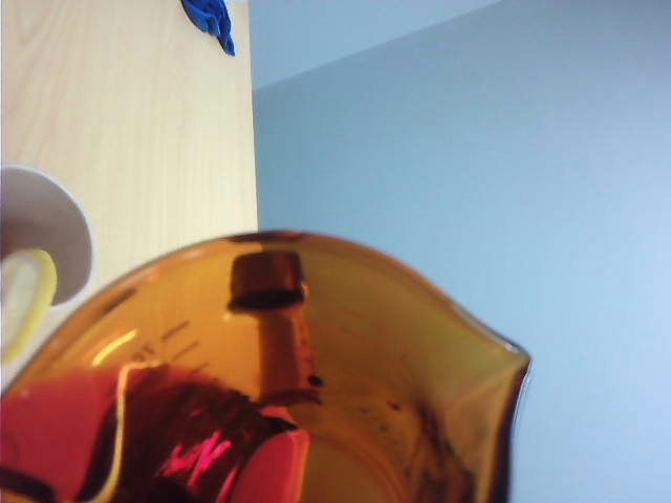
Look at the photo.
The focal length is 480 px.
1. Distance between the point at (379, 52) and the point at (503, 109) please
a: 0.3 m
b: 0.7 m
b
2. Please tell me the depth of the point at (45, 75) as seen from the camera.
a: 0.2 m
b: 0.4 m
b
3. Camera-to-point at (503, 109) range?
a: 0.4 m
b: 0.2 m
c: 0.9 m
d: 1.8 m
d
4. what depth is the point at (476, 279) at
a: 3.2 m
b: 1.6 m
b
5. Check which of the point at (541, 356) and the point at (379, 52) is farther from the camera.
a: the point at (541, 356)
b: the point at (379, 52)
b
